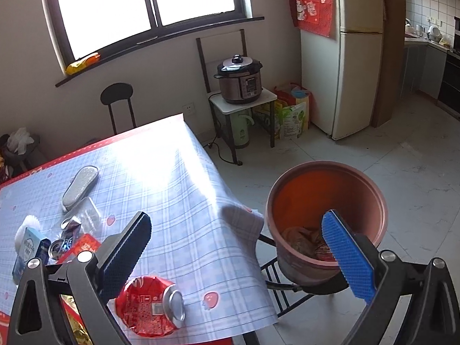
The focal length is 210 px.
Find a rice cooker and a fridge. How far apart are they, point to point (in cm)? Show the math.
Rice cooker: at (238, 75), depth ≈ 118.5 cm
Fridge: at (340, 66), depth ≈ 118.5 cm
Difference in the image plane ≈ 67.3 cm
Depth difference = 118.5 - 118.5 = 0.0 cm
Straight-line distance = sqrt(difference in the image plane^2 + depth difference^2) = sqrt(67.3^2 + 0.0^2) = 67.3 cm
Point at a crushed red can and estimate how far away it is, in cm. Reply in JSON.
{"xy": [150, 304], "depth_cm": 22.2}
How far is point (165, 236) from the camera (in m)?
0.35
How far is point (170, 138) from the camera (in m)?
0.59
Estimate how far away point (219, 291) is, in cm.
23.6
